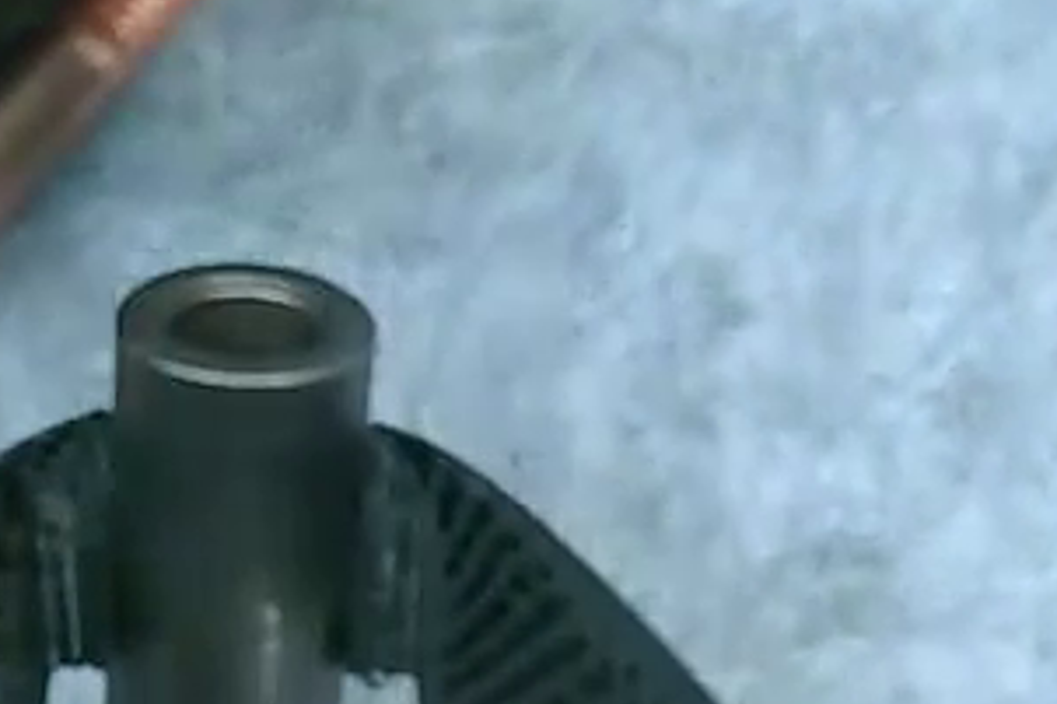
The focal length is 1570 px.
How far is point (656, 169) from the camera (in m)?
0.145
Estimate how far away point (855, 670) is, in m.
0.158
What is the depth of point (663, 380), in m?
0.151
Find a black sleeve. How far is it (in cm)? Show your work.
Pixel: (232, 523)
Edge pixels: (103, 517), (371, 545)
Apparent span = √((371 − 103)² + (545 − 517)²) = 269 px
Physical span ≈ 2.0 cm
Distance from the camera = focal length × physical span ÷ apparent span = 1570 × 2.0 ÷ 269 = 11.7 cm
